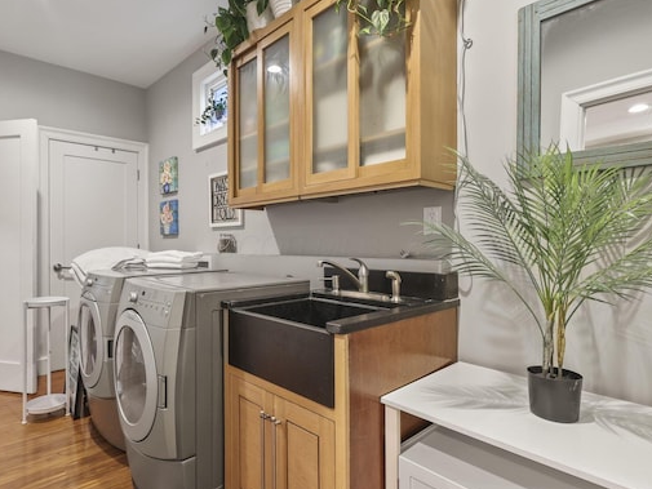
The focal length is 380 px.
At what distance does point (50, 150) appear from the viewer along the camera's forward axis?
325 cm

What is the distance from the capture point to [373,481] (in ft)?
3.80

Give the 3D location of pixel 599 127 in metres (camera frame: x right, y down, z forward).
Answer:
(0.84, -0.37, 1.26)

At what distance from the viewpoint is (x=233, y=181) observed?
7.06ft

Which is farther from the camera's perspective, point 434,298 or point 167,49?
point 167,49

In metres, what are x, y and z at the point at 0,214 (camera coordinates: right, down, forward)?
(-2.62, -0.24, 2.87)

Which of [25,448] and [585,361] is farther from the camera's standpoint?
[25,448]

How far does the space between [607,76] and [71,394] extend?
3.24 meters

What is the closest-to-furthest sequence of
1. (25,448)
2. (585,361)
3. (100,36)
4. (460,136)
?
(585,361)
(460,136)
(25,448)
(100,36)

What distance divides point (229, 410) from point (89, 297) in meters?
1.20

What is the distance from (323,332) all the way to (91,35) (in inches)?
124

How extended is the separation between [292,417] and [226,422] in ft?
1.43

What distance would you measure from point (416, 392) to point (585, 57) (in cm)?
119

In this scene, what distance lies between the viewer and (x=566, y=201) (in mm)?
1007

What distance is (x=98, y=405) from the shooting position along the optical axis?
2076mm

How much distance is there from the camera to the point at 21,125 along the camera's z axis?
285 centimetres

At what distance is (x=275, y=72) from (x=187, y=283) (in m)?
1.12

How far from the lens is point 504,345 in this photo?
4.75ft

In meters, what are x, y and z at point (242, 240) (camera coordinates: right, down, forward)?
(-0.61, -0.03, 2.68)

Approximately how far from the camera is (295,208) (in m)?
2.24

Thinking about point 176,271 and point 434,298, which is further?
point 176,271

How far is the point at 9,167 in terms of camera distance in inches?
113

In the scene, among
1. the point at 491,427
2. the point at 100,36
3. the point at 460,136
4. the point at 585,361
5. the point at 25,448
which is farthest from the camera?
the point at 100,36
